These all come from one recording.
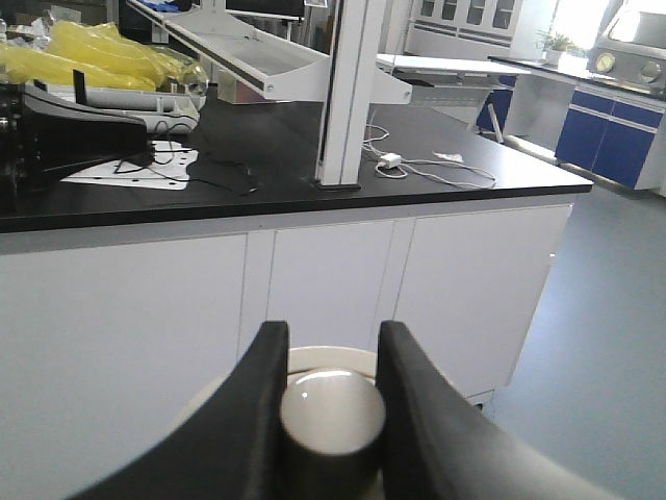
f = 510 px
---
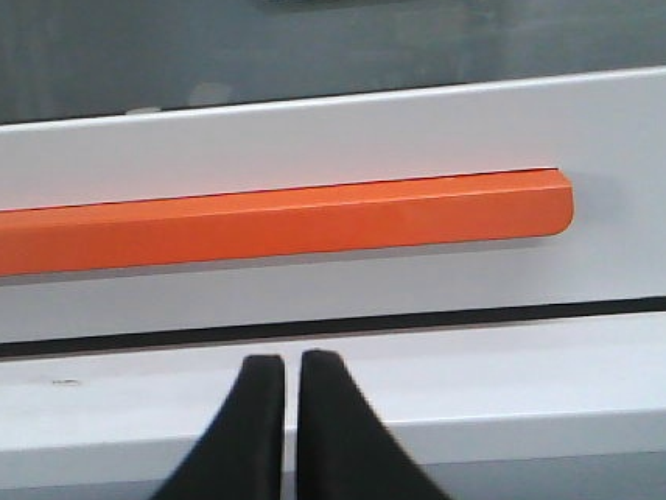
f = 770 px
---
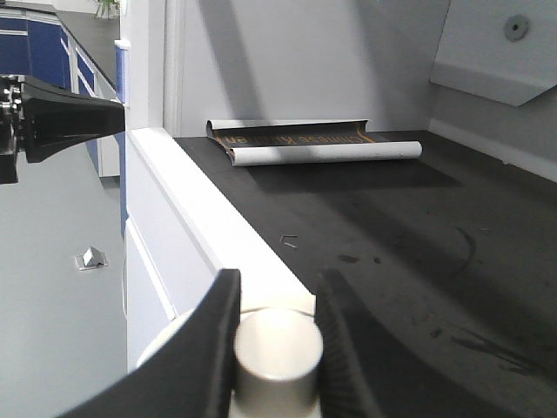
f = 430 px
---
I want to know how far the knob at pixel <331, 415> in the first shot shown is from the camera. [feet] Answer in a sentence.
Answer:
Measured from the camera, the knob at pixel <331, 415> in the first shot shown is 0.3 ft away.
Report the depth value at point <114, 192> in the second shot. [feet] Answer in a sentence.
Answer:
The range from the camera to point <114, 192> in the second shot is 1.1 ft.
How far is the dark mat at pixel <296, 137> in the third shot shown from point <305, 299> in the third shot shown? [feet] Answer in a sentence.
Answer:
The dark mat at pixel <296, 137> in the third shot shown and point <305, 299> in the third shot shown sit about 2.8 ft from each other.
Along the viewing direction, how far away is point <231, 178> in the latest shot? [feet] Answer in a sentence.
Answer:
The z-distance from the camera to point <231, 178> in the latest shot is 2.3 ft.
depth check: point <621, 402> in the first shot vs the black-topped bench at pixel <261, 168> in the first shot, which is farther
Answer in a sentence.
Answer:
Between point <621, 402> in the first shot and the black-topped bench at pixel <261, 168> in the first shot, the one lying at greater depth is point <621, 402> in the first shot.
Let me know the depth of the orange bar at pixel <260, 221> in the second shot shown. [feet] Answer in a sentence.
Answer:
The orange bar at pixel <260, 221> in the second shot shown appears at a camera distance of 1.0 ft.
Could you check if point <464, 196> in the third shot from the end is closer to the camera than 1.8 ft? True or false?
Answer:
false
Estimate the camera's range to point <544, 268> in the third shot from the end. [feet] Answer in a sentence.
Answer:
Relative to the camera, point <544, 268> in the third shot from the end sits at a depth of 4.8 ft.
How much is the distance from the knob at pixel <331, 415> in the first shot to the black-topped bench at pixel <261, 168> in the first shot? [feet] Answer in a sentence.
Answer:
The segment joining the knob at pixel <331, 415> in the first shot and the black-topped bench at pixel <261, 168> in the first shot has a length of 3.5 ft.
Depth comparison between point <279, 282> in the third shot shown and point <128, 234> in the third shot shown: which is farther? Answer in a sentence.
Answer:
Comparing point <279, 282> in the third shot shown with point <128, 234> in the third shot shown, the object at greater depth is point <128, 234> in the third shot shown.
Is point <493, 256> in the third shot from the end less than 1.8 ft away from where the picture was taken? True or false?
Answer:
false
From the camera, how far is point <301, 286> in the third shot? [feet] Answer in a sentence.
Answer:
The depth of point <301, 286> in the third shot is 1.4 ft.
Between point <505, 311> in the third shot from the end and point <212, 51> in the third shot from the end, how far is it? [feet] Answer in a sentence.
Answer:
The 3D distance between point <212, 51> in the third shot from the end and point <505, 311> in the third shot from the end comes to 3.5 ft.
